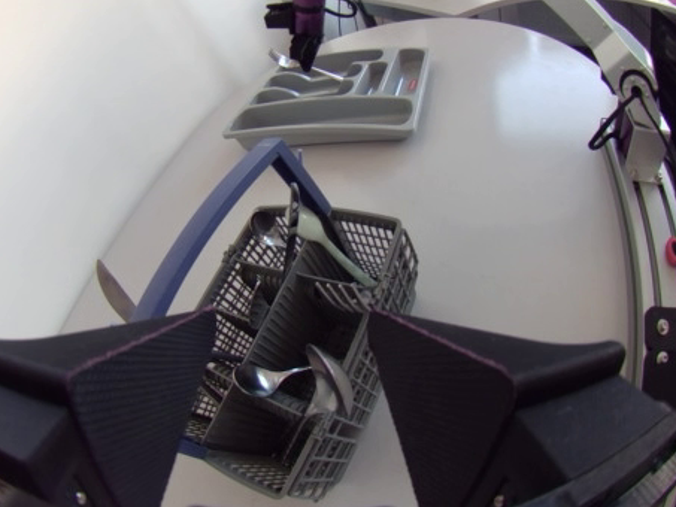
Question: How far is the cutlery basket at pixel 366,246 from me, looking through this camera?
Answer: 30.8 centimeters

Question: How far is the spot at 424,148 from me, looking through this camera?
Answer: 46.7 centimeters

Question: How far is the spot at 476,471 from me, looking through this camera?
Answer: 5.2 centimeters

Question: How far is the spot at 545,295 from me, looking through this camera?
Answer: 29.6 centimeters

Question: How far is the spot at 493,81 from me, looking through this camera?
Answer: 50.3 centimeters

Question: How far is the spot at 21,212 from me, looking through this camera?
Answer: 43.4 centimeters

